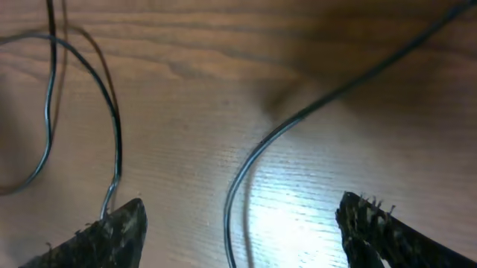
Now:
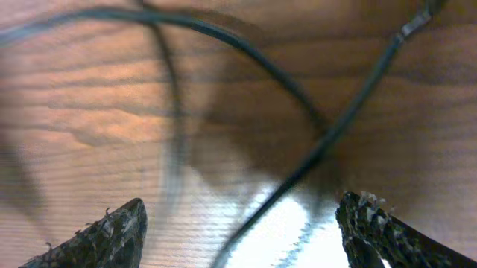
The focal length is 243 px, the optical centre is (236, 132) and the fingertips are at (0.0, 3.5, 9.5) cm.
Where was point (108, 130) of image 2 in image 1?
[202, 67]
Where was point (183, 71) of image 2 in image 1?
[278, 27]
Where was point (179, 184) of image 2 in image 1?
[255, 118]
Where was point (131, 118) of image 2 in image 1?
[225, 60]
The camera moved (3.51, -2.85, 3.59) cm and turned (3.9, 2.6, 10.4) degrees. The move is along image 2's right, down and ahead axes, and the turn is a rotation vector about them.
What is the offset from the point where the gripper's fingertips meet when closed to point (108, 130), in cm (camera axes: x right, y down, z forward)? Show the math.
Match in image 1: (202, 67)
Lens distortion: small
With the camera's turn undone = (202, 67) rotated by (-3.9, -2.6, -10.4) degrees = (182, 92)
Disparity in x = 182 - 108 = 74 px
Pixels from centre = 182 - 236 = -54 px
Depth = (focal length × move right - pixels from centre × move ahead) / disparity = (243 × 3.51 - (-54) × 3.59) / 74 = (852.93 - (-193.86)) / 74 = 1046.79 / 74 = 14.1 cm
Right of the camera = (x - centre x) × depth / focal length = (108 - 236) × 14.1 / 243 = -7.4 cm
Down from the camera = (y - centre y) × depth / focal length = (130 - 132) × 14.1 / 243 = -0.1 cm
From the fingertips = (right, down, depth) - fingertips = (-7.4, -0.1, 14.1) - (0.0, 3.5, 9.5) = (-7.4, -3.6, 4.6) cm
Between the fingers? no
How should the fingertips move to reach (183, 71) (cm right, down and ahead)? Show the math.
Match in image 1: (278, 27)
Lens distortion: small
With the camera's turn undone = (278, 27) rotated by (-3.9, -2.6, -10.4) degrees = (248, 42)
Disparity in x = 248 - 183 = 65 px
Pixels from centre = 248 - 236 = 12 px
Depth = (focal length × move right - pixels from centre × move ahead) / disparity = (243 × 3.51 - 12 × 3.59) / 65 = (852.93 - 43.08) / 65 = 809.85 / 65 = 12.5 cm
Right of the camera = (x - centre x) × depth / focal length = (183 - 236) × 12.5 / 243 = -2.7 cm
Down from the camera = (y - centre y) × depth / focal length = (71 - 132) × 12.5 / 243 = -3.1 cm
From the fingertips = (right, down, depth) - fingertips = (-2.7, -3.1, 12.5) - (0.0, 3.5, 9.5) = (-2.7, -6.6, 3.0) cm
Between the fingers? no
